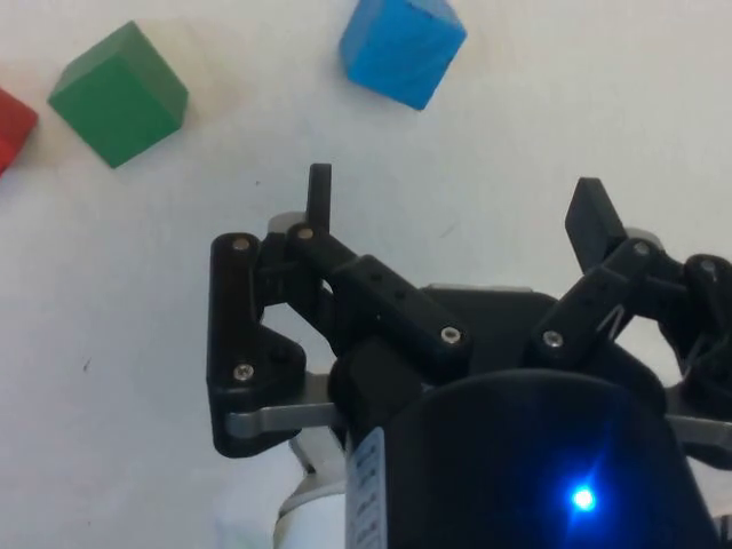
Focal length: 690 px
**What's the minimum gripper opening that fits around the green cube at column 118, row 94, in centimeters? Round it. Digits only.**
7

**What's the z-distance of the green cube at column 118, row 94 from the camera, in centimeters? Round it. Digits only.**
37

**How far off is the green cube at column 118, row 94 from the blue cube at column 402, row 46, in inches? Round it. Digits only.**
6

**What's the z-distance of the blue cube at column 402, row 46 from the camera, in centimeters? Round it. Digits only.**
37

